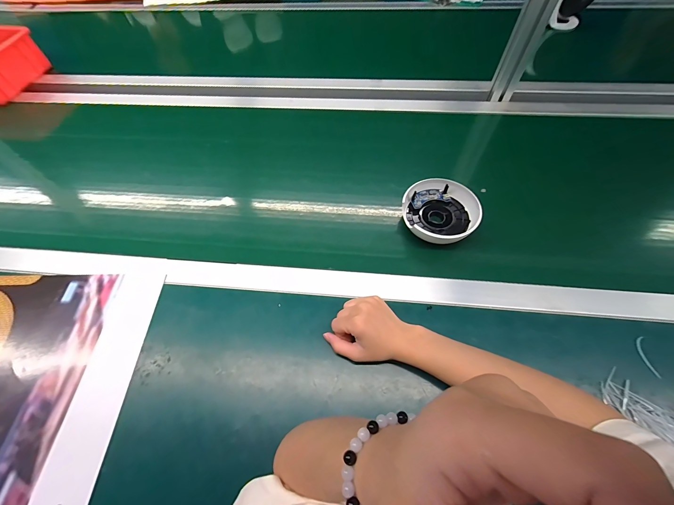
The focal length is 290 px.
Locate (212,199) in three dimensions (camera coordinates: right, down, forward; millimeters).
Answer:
(-234, -100, 536)

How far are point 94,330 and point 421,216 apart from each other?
0.512 metres

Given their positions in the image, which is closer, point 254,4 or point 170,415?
point 170,415

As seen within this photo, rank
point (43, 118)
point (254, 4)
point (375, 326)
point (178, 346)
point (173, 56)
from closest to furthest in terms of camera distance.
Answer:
point (375, 326), point (178, 346), point (43, 118), point (254, 4), point (173, 56)

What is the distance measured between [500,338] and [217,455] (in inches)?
14.65

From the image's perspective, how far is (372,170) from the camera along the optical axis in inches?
30.86

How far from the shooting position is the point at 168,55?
141.5 centimetres

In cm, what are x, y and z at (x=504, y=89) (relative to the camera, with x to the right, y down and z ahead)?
(35.5, -34.6, 60.7)

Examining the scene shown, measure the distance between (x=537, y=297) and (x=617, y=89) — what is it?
0.538 metres

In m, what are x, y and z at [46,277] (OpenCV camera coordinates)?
(-0.456, 0.039, 0.448)

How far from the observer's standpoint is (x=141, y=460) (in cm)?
32.1

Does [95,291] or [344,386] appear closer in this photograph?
[344,386]

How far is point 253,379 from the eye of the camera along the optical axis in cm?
35.7

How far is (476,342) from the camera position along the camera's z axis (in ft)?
1.215

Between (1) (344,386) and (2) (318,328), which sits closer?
(1) (344,386)

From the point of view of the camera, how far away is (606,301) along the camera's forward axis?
1.303 feet

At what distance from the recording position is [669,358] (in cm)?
35.1

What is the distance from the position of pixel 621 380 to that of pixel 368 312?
0.315 m

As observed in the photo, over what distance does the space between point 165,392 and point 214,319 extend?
102 mm

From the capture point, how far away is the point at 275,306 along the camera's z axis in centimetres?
40.7

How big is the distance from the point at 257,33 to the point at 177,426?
58.97 inches

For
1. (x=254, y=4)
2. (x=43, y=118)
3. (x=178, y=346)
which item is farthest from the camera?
(x=254, y=4)

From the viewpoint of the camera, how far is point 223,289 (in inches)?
16.74
